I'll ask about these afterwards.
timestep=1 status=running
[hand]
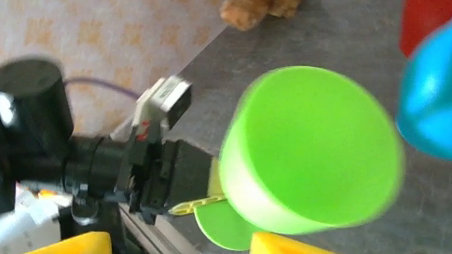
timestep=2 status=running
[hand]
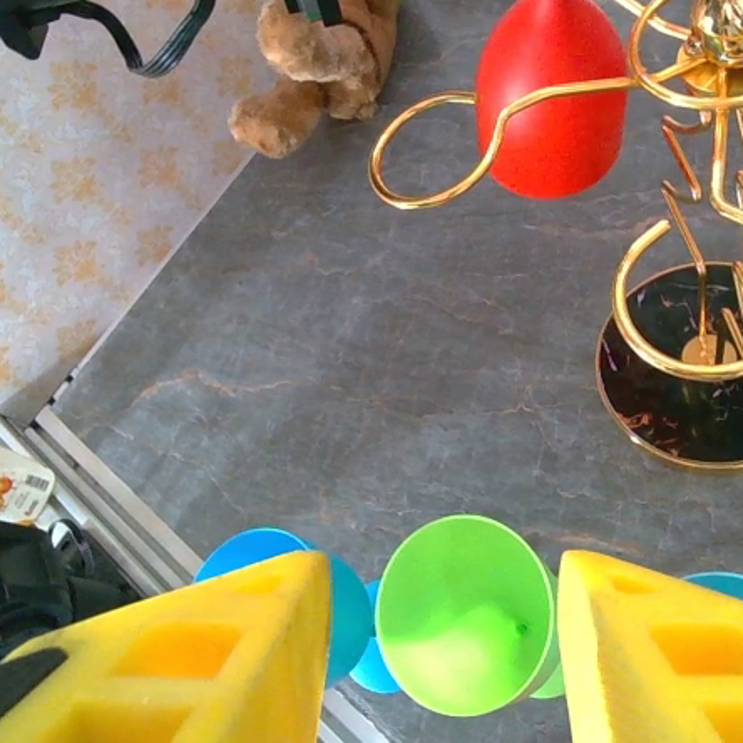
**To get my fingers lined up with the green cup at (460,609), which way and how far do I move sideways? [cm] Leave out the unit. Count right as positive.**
0.9

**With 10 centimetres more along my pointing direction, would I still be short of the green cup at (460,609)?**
yes

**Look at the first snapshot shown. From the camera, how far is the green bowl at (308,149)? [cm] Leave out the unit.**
17.2

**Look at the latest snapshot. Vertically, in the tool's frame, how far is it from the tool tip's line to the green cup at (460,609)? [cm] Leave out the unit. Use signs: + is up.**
-22.0

